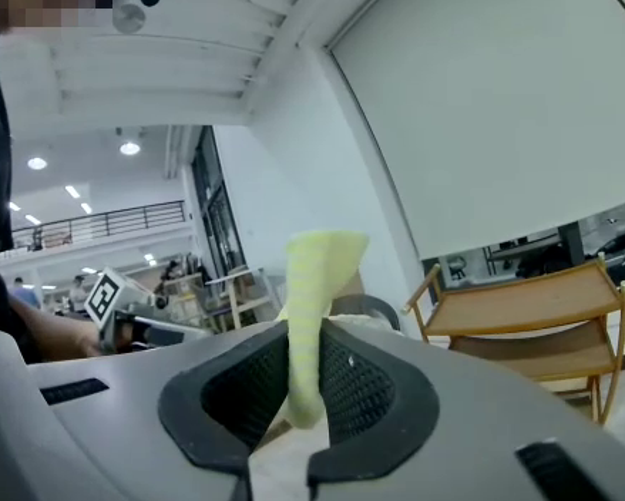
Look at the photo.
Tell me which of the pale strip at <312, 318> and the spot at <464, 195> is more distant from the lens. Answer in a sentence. In terms of distance to the camera, between the pale strip at <312, 318> and the spot at <464, 195> the larger belongs to the spot at <464, 195>.
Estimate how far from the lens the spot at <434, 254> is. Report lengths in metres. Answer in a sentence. By my estimate, the spot at <434, 254> is 1.27 m from the camera.
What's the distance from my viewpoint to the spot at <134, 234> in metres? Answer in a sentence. From where the picture was taken, the spot at <134, 234> is about 5.24 m away.
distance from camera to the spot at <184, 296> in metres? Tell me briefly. The scene depth at the spot at <184, 296> is 3.01 m.
